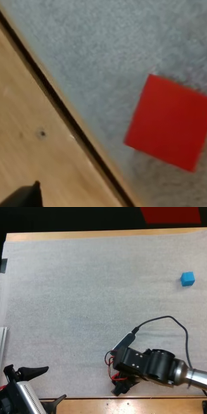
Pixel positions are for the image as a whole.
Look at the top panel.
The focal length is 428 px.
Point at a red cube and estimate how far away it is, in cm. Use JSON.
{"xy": [172, 122], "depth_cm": 22.0}
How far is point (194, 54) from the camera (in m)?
0.257
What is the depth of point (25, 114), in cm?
27.7
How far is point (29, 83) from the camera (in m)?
0.276
